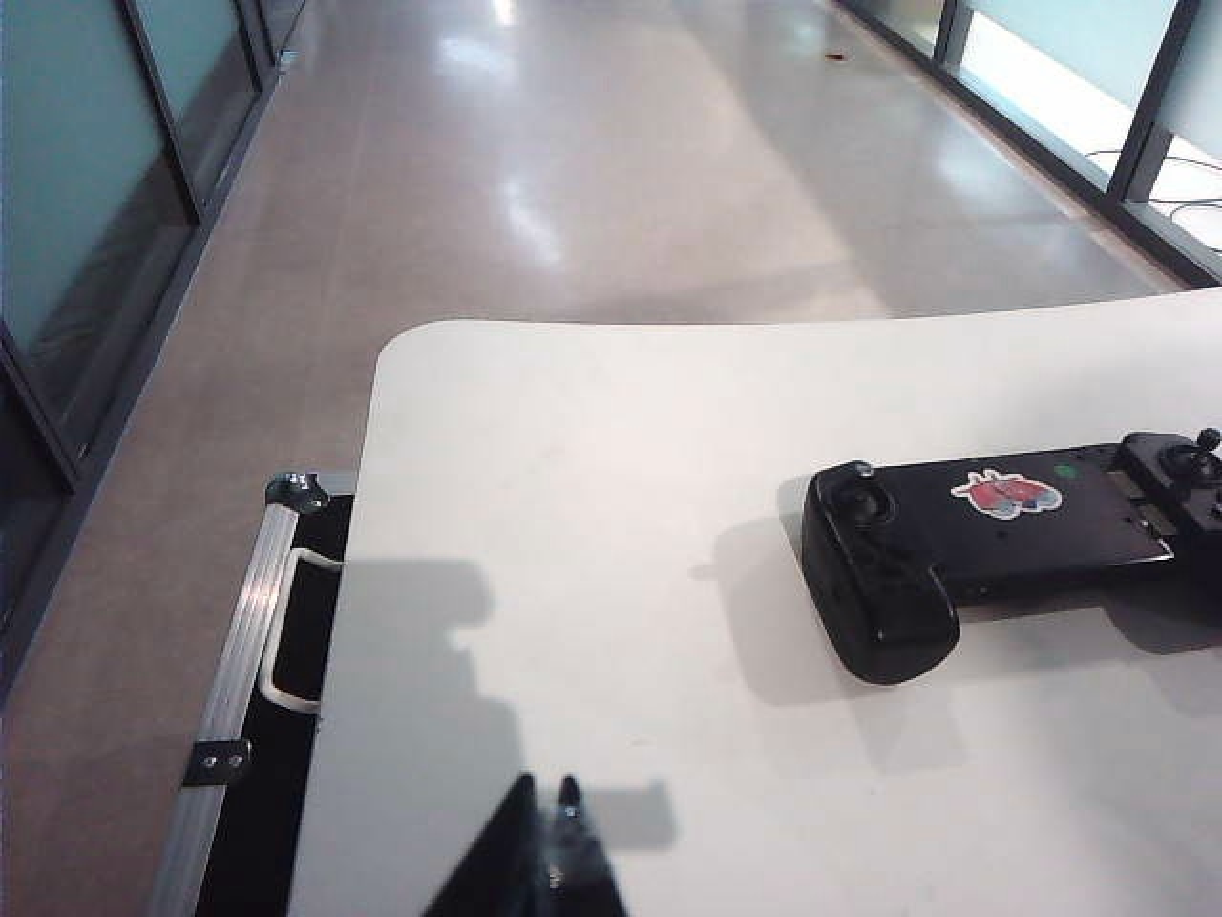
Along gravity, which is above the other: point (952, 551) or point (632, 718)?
point (952, 551)

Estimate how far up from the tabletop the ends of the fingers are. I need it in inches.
9.0 inches

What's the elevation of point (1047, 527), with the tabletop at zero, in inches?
1.2 inches

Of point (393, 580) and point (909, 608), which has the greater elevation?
point (909, 608)

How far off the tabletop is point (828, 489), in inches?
1.6 inches

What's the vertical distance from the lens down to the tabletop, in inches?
12.6 inches

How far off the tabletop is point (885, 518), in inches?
1.5 inches

